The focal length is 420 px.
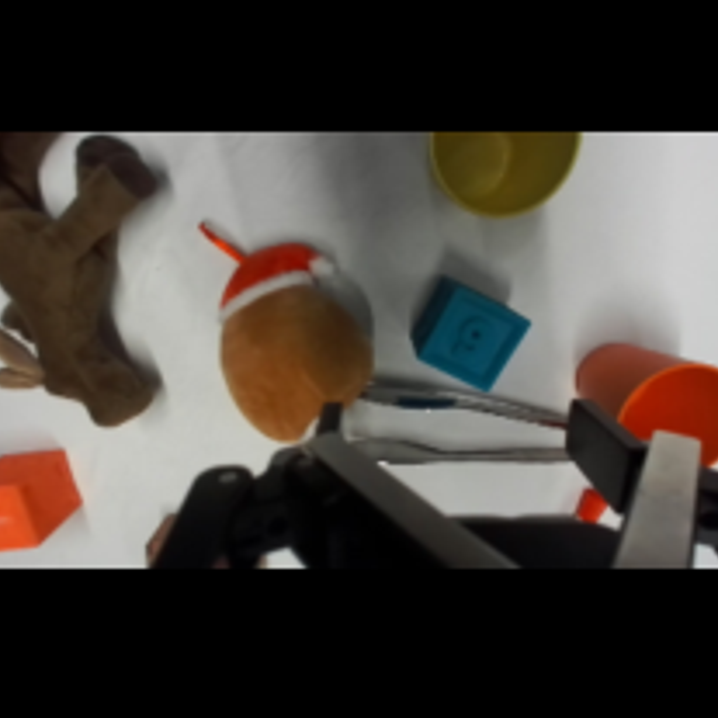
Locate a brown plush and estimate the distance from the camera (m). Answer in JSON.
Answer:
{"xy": [71, 275], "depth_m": 0.273}

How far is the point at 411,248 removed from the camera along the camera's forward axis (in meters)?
0.304

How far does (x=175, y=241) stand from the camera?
309 mm

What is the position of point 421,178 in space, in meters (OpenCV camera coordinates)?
(0.044, -0.126, 0.291)

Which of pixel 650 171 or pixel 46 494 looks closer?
pixel 650 171

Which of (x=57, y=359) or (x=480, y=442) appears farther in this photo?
(x=480, y=442)

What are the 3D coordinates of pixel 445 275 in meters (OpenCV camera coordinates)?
(0.064, -0.062, 0.308)

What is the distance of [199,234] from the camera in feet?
1.006

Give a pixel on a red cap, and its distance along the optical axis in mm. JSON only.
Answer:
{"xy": [272, 265], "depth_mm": 278}

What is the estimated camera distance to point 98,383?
0.293 metres

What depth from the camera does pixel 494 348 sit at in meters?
0.273

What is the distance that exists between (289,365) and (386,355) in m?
0.099

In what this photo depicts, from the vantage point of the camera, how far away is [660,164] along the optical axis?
28.2 centimetres

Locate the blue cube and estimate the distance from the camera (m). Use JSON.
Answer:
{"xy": [469, 331], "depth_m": 0.270}

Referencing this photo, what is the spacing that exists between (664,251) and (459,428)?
7.86 inches

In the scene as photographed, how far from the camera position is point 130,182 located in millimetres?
270

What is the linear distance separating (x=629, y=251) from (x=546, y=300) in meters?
0.067

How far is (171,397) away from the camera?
344 mm

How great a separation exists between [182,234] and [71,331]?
98mm

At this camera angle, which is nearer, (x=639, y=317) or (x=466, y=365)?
(x=466, y=365)
